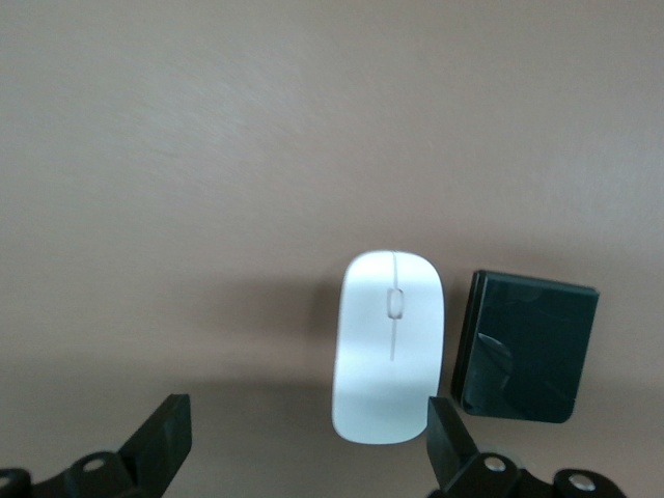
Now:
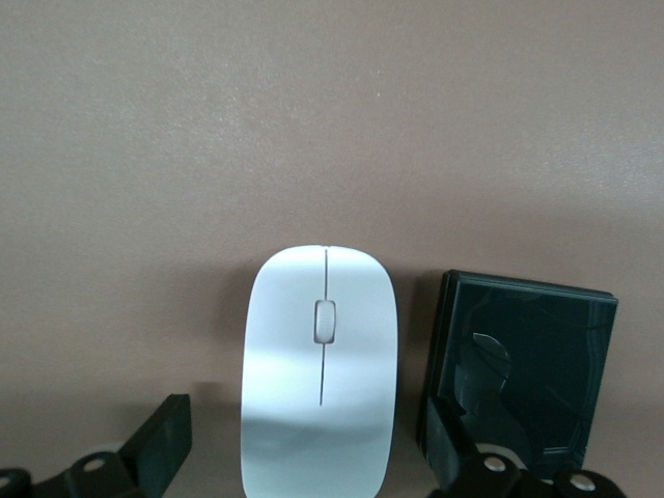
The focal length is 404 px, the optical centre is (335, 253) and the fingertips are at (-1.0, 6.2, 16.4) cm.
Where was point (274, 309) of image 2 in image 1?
[359, 297]
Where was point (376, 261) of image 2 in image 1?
[428, 263]
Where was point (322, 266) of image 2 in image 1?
[392, 265]
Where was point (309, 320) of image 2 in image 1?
[384, 303]
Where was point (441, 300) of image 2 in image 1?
[472, 294]
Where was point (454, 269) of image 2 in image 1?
[483, 269]
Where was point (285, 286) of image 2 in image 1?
[367, 280]
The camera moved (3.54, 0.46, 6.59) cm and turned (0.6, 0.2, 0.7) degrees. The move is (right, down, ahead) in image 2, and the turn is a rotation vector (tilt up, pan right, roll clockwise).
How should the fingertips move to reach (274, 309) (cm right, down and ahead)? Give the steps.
Match in image 1: (359, 297)
Lens distortion: small
Without the rotation = (359, 297) rotated by (-0.6, -0.2, -0.7) degrees = (358, 301)
Shift in x = 358 - 274 = 84 px
Pixels from centre = 358 - 335 = 23 px
Depth = (focal length * move right - pixels from centre * move ahead) / shift = (404 * 3.54 - 23 * 6.59) / 84 = (1430.16 - 151.57) / 84 = 1278.59 / 84 = 15.2 cm
Right of the camera = (x - centre x) * depth / focal length = (274 - 335) * 15.2 / 404 = -2.3 cm
Down from the camera = (y - centre y) * depth / focal length = (309 - 253) * 15.2 / 404 = 2.1 cm
From the fingertips = (right, down, depth) - fingertips = (-2.3, 2.1, 15.2) - (-1.0, 6.2, 16.4) = (-1.3, -4.1, -1.2) cm
Between the fingers? no
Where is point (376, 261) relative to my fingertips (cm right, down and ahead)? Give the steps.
Match in image 1: (428, 263)
Lens distortion: small
Without the rotation = (428, 263) rotated by (-0.6, -0.2, -0.7) degrees = (427, 266)
Shift in x = 427 - 376 = 51 px
Pixels from centre = 427 - 335 = 92 px
Depth = (focal length * move right - pixels from centre * move ahead) / shift = (404 * 3.54 - 92 * 6.59) / 51 = (1430.16 - 606.28) / 51 = 823.88 / 51 = 16.2 cm
Right of the camera = (x - centre x) * depth / focal length = (376 - 335) * 16.2 / 404 = 1.6 cm
Down from the camera = (y - centre y) * depth / focal length = (261 - 253) * 16.2 / 404 = 0.3 cm
From the fingertips = (right, down, depth) - fingertips = (1.6, 0.3, 16.2) - (-1.0, 6.2, 16.4) = (2.6, -5.9, -0.2) cm
Between the fingers? no
